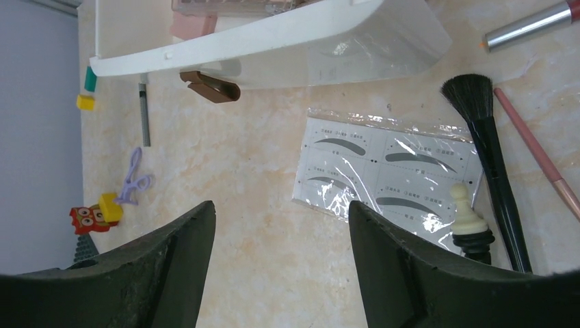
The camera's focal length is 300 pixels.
Operator: Tell me the sideways distance I'd have to cover to line up with the black brush. I need it in inches.
Robot: Around 4.8 inches to the right.
Operator: How far ahead of the fingertips is the black brush, measured along the gripper's pointing direction? I need it in inches.
Robot: 3.3 inches along the approach axis.
